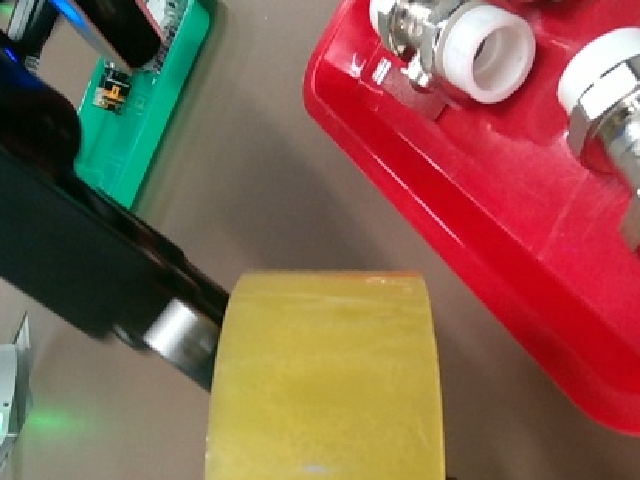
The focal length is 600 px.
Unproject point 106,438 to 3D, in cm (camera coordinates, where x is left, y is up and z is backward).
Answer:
(22.0, -20.6, -62.6)

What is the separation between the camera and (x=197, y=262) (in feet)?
1.803

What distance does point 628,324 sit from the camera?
22.6 centimetres

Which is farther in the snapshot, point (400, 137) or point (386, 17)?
point (400, 137)

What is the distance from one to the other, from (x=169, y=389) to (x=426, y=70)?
0.370 m

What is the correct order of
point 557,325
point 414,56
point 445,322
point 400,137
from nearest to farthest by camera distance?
point 557,325, point 445,322, point 414,56, point 400,137

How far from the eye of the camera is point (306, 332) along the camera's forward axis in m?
0.135

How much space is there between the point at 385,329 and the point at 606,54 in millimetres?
148

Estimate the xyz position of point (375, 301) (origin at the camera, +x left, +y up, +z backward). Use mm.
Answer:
(-13, -15, -141)

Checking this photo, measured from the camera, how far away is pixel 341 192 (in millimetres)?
406

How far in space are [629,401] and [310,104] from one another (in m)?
0.279

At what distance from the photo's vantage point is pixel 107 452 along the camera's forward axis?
61.4 centimetres

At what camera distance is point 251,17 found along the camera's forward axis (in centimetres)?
58.2

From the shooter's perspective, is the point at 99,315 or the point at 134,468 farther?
the point at 134,468

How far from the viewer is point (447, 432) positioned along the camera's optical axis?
0.288 meters

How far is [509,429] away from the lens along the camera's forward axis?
260mm

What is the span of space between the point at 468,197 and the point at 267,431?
0.716ft

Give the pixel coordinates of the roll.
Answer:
[321,452]
